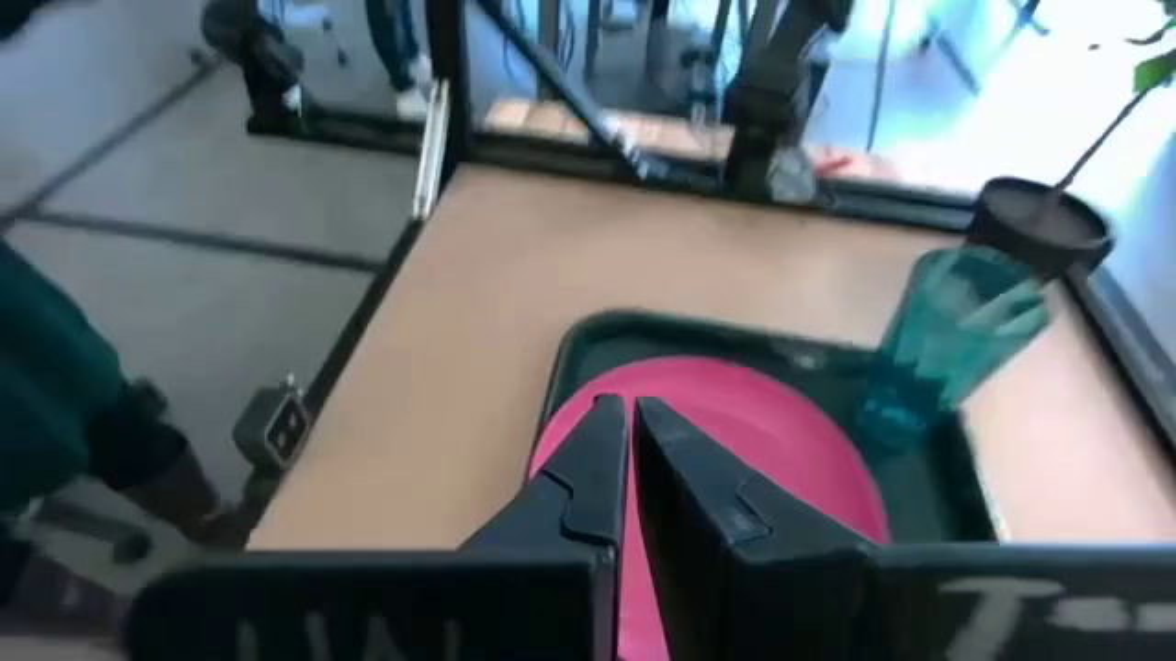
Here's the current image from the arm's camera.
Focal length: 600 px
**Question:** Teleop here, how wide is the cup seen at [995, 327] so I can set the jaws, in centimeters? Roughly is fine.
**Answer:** about 8 centimeters

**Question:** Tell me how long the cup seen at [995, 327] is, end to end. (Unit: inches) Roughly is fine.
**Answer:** about 6 inches

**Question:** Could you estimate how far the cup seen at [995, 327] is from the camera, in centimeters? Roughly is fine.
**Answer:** about 43 centimeters

